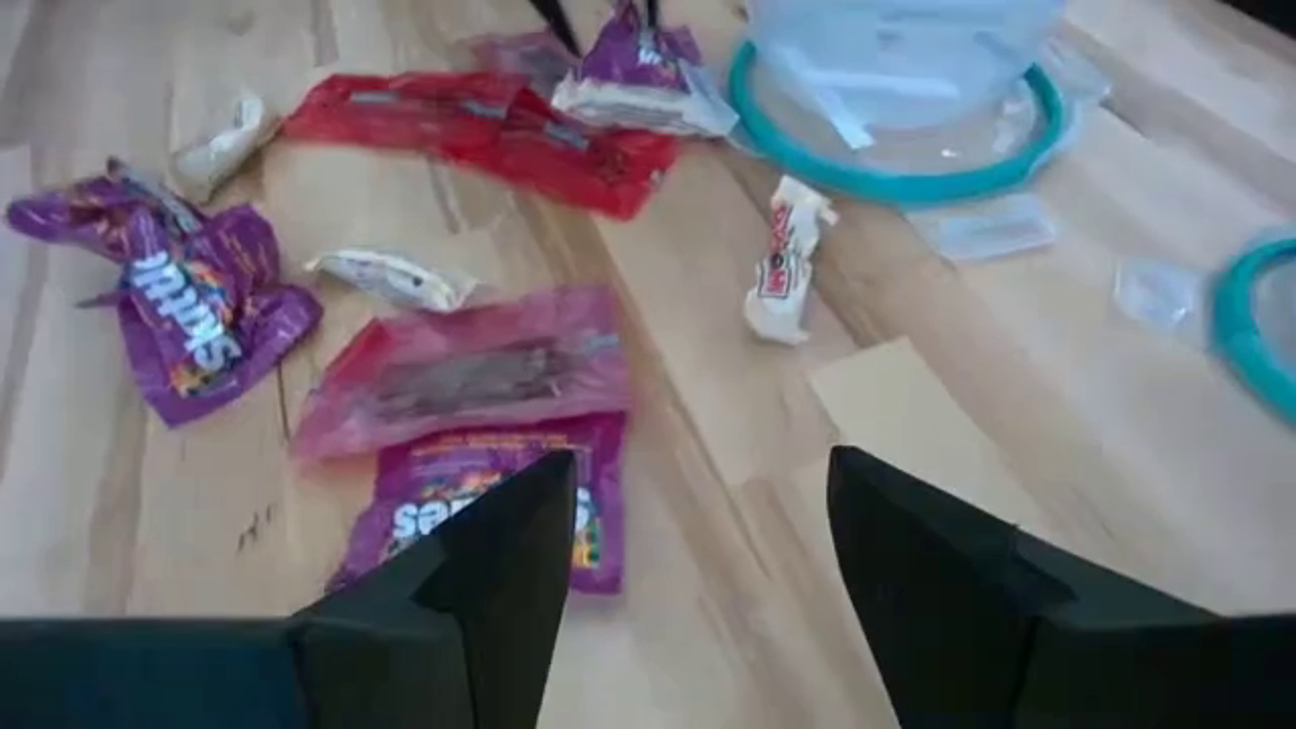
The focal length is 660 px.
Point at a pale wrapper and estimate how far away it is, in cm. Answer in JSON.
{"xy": [776, 300], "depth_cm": 23.5}
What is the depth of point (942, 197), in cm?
27.8
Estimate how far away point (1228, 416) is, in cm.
21.8
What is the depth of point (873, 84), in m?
0.30
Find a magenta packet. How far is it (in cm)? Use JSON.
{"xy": [213, 320], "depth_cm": 22.3}
